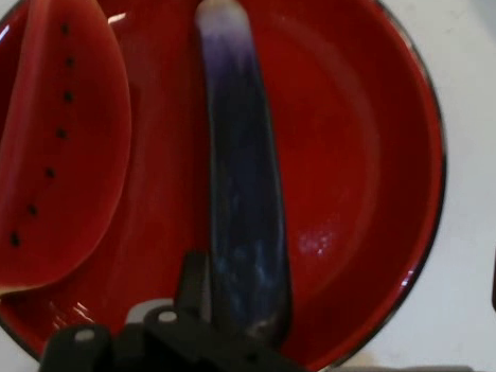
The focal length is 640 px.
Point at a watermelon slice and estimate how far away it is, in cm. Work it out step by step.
Position in the image: (50, 134)
Opposite edges: (29, 290), (98, 4)
Size in pixels = √((98 - 29)² + (290 - 4)²) = 294 px
Real size ≈ 14.0 cm
Distance = focal length × real size / size in pixels = 640 × 14.0 / 294 = 30.5 cm
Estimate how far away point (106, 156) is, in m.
0.320
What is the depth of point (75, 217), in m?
0.299
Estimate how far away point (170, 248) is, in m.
0.332
